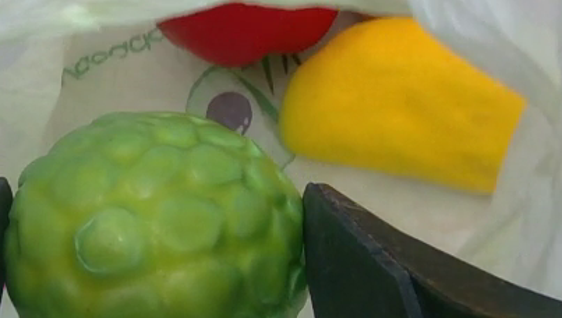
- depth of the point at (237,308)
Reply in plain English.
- The point at (237,308) sits 11.9 centimetres from the camera.
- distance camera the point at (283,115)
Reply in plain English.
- Looking through the camera, the point at (283,115) is about 25.3 centimetres away.
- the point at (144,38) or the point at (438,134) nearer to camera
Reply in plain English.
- Depth-wise, of the point at (144,38) and the point at (438,134), the nearer is the point at (438,134).
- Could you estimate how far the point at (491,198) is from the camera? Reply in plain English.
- The point at (491,198) lies at roughly 25.5 centimetres from the camera.
